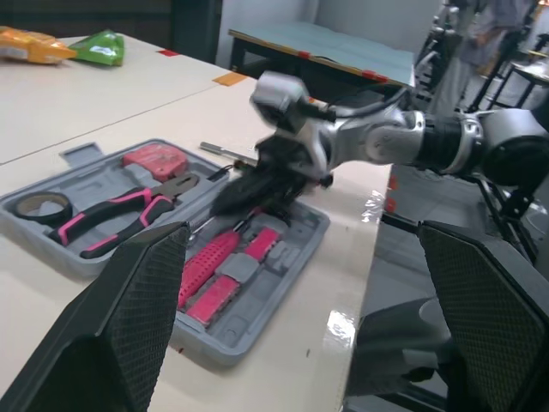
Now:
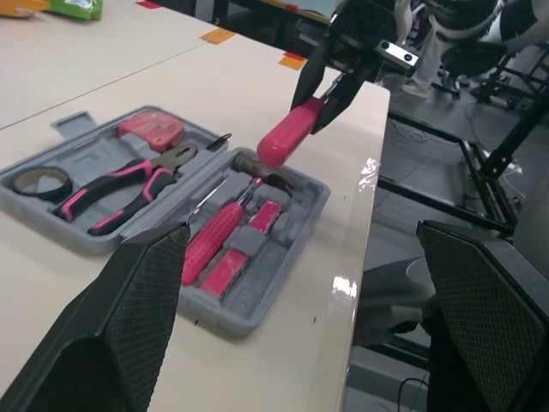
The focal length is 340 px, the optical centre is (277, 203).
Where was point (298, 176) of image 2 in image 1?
[298, 206]
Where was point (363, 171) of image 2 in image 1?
[367, 203]
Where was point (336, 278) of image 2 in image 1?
[333, 310]
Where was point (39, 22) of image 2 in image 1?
[65, 68]
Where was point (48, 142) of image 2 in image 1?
[54, 170]
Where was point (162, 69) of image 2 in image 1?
[174, 107]
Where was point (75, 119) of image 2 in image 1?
[83, 150]
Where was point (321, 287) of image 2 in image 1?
[316, 319]
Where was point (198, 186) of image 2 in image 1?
[195, 214]
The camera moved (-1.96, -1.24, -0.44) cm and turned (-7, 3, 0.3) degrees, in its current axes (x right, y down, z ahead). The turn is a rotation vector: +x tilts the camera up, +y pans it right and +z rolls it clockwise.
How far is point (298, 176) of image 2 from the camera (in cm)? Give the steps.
Same point in image 1: (298, 206)
Lens distortion: small
With the camera's turn undone = (298, 206) rotated by (7, -3, -0.3) degrees = (280, 164)
Shift in x = 280 - 298 = -18 px
Pixels from centre = 280 - 277 = 3 px
Depth = (focal length * move right - pixels from centre * move ahead) / shift = (340 * (-1.96) - 3 * (-0.44)) / (-18) = (-666.4 - (-1.32)) / (-18) = -665.08 / (-18) = 36.9 cm
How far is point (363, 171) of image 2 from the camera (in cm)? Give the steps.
Same point in image 1: (367, 203)
Lens distortion: small
With the camera's turn undone = (367, 203) rotated by (7, -3, -0.3) degrees = (349, 161)
Shift in x = 349 - 363 = -14 px
Pixels from centre = 349 - 277 = 72 px
Depth = (focal length * move right - pixels from centre * move ahead) / shift = (340 * (-1.96) - 72 * (-0.44)) / (-14) = (-666.4 - (-31.68)) / (-14) = -634.72 / (-14) = 45.3 cm
